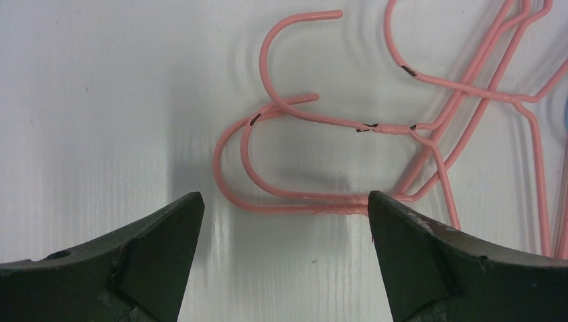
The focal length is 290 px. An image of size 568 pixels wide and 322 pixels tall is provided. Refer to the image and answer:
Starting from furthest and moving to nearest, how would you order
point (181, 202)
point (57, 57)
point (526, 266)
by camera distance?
point (57, 57) > point (181, 202) > point (526, 266)

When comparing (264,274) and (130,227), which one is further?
(264,274)

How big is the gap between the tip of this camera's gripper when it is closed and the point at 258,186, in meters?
0.019

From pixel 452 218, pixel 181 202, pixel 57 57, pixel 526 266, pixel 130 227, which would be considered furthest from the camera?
pixel 452 218

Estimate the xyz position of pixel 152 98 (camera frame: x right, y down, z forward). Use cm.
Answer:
(-7.4, -3.4, 15.7)

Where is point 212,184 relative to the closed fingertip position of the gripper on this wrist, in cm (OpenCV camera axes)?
(-4.1, -0.6, 1.3)

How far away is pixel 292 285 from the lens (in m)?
0.168

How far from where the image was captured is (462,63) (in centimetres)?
17.7

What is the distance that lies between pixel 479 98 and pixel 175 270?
194 mm

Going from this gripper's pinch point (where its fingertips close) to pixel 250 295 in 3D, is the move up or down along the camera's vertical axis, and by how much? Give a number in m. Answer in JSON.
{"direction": "down", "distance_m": 0.058}

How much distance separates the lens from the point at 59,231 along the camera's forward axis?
0.154m

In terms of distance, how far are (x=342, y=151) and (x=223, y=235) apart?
0.084 meters

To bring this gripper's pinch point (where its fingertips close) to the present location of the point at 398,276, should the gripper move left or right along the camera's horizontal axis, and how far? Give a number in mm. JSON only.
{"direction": "right", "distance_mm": 44}

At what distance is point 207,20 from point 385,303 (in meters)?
0.195

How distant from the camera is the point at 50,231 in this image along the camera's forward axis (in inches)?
6.02

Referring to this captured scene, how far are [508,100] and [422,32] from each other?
0.229 feet

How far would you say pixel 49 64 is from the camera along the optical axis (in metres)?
0.151

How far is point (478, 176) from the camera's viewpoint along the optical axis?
18.0cm

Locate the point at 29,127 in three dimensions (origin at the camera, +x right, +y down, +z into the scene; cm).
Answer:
(-13.6, -1.8, 15.1)

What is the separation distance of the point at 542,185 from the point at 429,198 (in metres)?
0.079

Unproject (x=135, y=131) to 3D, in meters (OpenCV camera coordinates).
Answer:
(-0.083, -0.016, 0.157)

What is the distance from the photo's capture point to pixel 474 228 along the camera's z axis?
180 millimetres

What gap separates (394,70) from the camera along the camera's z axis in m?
0.172

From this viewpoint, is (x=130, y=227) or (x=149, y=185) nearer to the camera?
(x=130, y=227)

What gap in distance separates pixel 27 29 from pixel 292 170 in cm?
15.7

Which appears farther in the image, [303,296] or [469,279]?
[303,296]

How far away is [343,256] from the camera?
0.563ft
